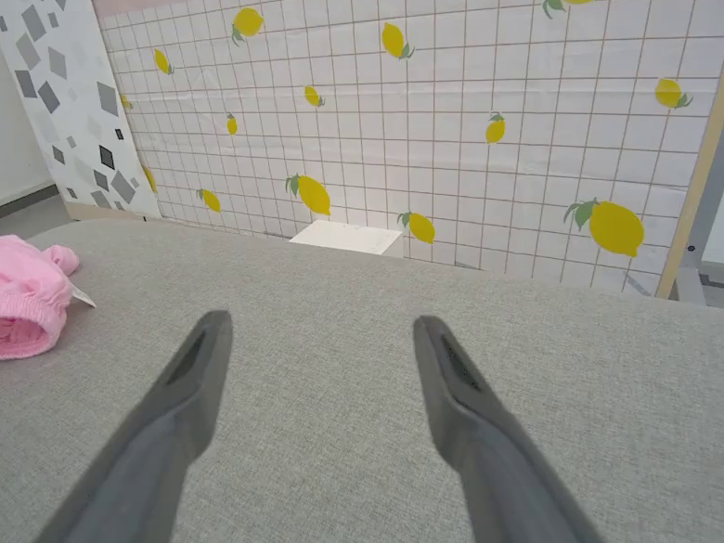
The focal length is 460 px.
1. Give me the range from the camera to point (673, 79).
24.1 inches
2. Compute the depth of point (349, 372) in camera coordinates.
11.3 inches
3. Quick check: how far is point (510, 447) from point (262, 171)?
38.4 inches
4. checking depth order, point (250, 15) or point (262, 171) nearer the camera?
point (250, 15)
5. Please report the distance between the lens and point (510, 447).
3.0 inches
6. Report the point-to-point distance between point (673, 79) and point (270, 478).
26.4 inches
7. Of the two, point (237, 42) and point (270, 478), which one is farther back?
point (237, 42)
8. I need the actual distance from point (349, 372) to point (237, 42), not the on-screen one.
31.3 inches
